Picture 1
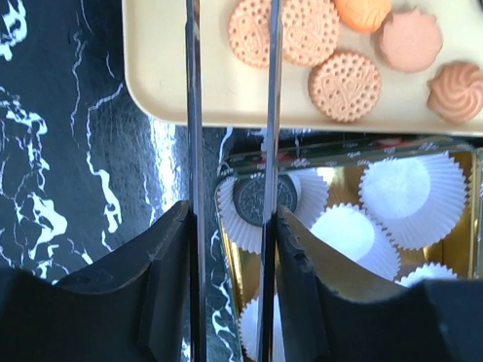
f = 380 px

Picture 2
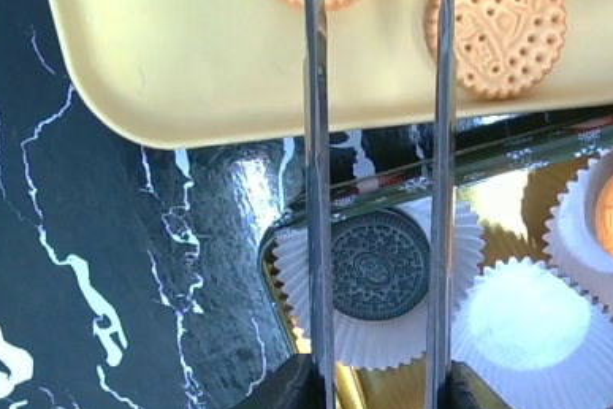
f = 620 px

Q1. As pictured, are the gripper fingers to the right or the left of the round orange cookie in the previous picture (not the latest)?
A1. left

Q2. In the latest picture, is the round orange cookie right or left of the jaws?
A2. right

